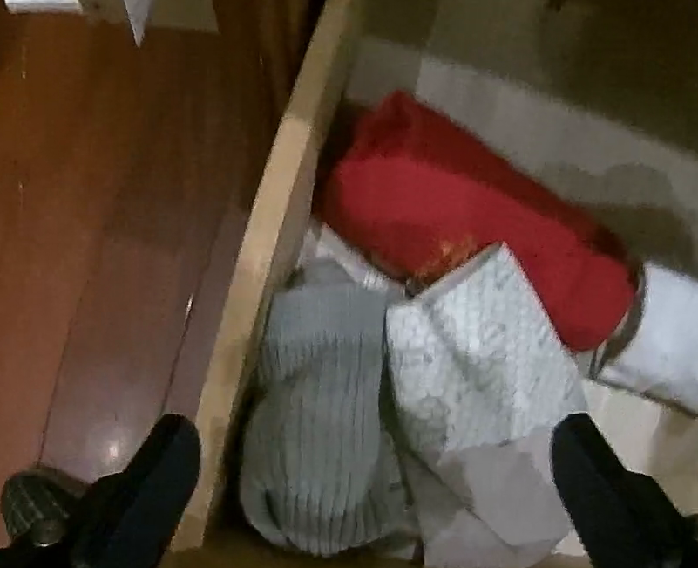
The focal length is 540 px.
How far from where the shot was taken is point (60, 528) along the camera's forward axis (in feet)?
0.222

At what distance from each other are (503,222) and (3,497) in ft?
1.641

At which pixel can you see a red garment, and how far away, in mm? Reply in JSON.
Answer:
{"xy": [468, 216], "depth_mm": 184}

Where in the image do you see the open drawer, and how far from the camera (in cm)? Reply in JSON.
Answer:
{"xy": [285, 199], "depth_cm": 16.2}

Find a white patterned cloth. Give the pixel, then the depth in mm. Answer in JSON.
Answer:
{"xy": [485, 366], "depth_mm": 187}

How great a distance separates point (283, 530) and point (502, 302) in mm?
106

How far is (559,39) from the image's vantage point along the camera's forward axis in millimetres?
250

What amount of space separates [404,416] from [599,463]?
97 mm

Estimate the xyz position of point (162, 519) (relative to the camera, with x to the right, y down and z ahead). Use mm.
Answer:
(-34, 42, 86)

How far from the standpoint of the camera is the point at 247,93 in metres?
0.235

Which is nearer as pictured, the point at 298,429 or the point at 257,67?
the point at 298,429

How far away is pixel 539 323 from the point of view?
0.189 meters

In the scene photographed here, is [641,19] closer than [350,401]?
No

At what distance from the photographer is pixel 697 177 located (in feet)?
0.803

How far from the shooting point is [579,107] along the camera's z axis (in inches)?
9.66

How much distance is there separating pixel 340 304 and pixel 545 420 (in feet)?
0.305

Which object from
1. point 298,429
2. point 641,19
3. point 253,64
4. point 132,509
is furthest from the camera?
point 641,19

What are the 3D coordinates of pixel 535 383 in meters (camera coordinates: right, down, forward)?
(0.069, 0.037, 0.190)

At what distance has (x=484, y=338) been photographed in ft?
0.611

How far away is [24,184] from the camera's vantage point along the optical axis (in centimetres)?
49.2
